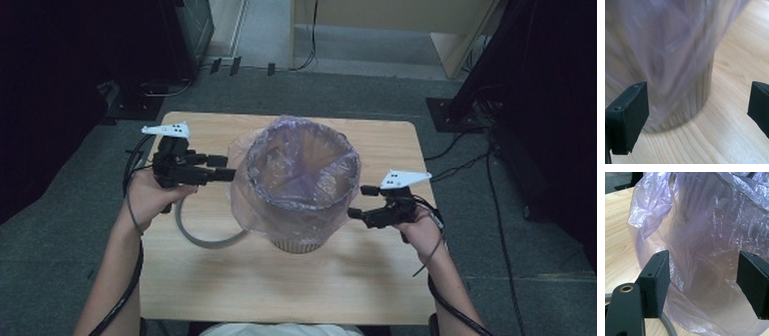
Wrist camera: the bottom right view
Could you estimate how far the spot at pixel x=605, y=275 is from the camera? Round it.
0.29 m

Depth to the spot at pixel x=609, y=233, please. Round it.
0.36 m

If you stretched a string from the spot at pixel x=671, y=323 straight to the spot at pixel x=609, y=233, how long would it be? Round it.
0.25 m

